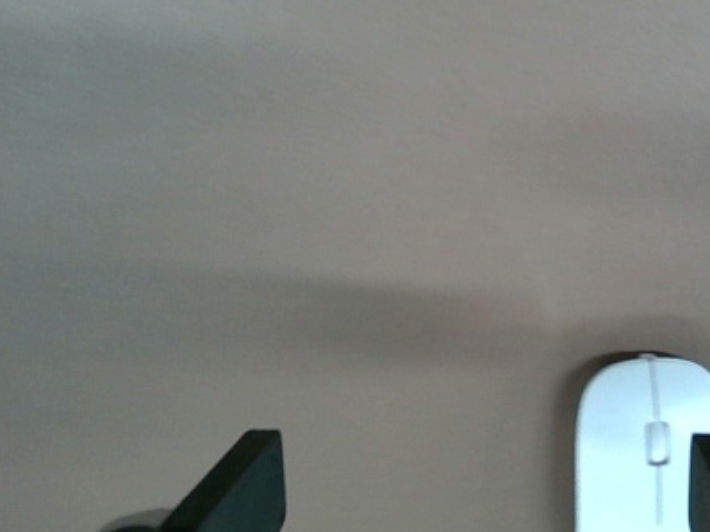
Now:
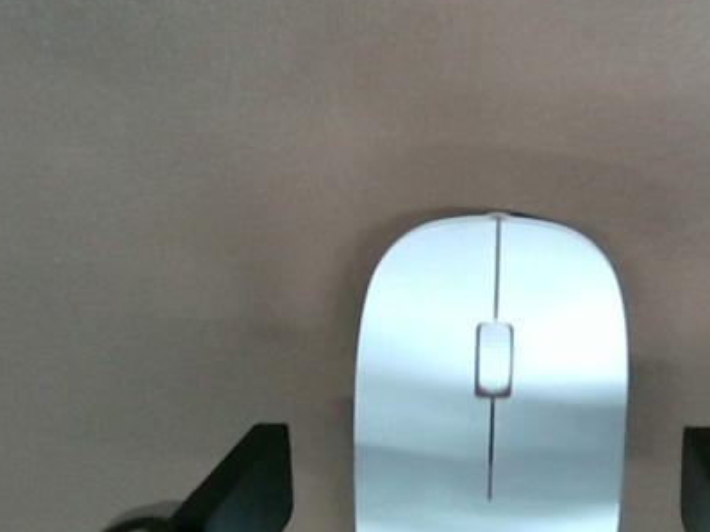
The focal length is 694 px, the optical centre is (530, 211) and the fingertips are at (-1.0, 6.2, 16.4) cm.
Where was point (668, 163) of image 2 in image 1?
out of view
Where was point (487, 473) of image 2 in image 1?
[657, 512]
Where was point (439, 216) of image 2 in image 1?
[615, 360]
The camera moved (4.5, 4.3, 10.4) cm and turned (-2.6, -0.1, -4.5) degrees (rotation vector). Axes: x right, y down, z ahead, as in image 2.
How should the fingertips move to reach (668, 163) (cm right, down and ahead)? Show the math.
Same point in image 1: out of view, so can't triangulate
Depth by eye ≈ 14.9 cm
Right of the camera = (x - centre x) * depth / focal length = (668 - 530) * 14.9 / 694 = 3.0 cm
Down from the camera = (y - centre y) * depth / focal length = (163 - 211) * 14.9 / 694 = -1.0 cm
From the fingertips = (right, down, depth) - fingertips = (3.0, -1.0, 14.9) - (-1.0, 6.2, 16.4) = (4.0, -7.2, -1.5) cm
If I closed now, would that point be between the fingertips? no
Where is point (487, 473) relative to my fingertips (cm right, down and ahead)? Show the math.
Same point in image 1: (657, 512)
Lens distortion: small
Corrected for the turn = (657, 512) rotated by (2.6, 0.1, 4.5) degrees = (634, 484)
Shift in x = 634 - 487 = 147 px
Pixels from centre = 634 - 530 = 104 px
Depth = (focal length * move right - pixels from centre * move ahead) / shift = (694 * 4.5 - 104 * 10.4) / 147 = (3123 - 1081.6) / 147 = 2041.4 / 147 = 13.9 cm
Right of the camera = (x - centre x) * depth / focal length = (487 - 530) * 13.9 / 694 = -0.9 cm
Down from the camera = (y - centre y) * depth / focal length = (473 - 211) * 13.9 / 694 = 5.2 cm
From the fingertips = (right, down, depth) - fingertips = (-0.9, 5.2, 13.9) - (-1.0, 6.2, 16.4) = (0.1, -1.0, -2.5) cm
If I closed now, would that point be between the fingertips? maybe
